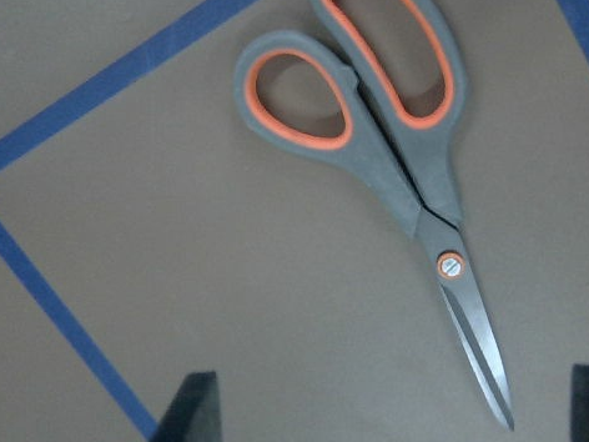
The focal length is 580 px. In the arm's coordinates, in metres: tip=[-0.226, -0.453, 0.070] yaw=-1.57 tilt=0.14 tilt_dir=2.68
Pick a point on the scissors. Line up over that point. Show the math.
Scissors: pixel (408, 171)
Where the gripper would land: (390, 275)
Offset right in the picture ~ 0.007 m
Offset up in the picture ~ 0.044 m
Picture right, in the arm's axes = (cos(yaw), sin(yaw)) = (cos(-1.57), sin(-1.57)) = (0.001, -1.000)
Picture up, in the arm's axes = (-sin(yaw), cos(yaw)) = (1.000, 0.001)
Move = offset right * picture right + offset up * picture up = 0.007 * (0.001, -1.000) + 0.044 * (1.000, 0.001) = (0.044, -0.007) m
Target = tip + move = (-0.226, -0.453) + (0.044, -0.007) = (-0.182, -0.460) m
Distance to move = sqrt(0.044**2 + (-0.007)**2) = 0.045 m
Lined up before moving (within 0.02 m)? 0.045 >= 0.02, so no
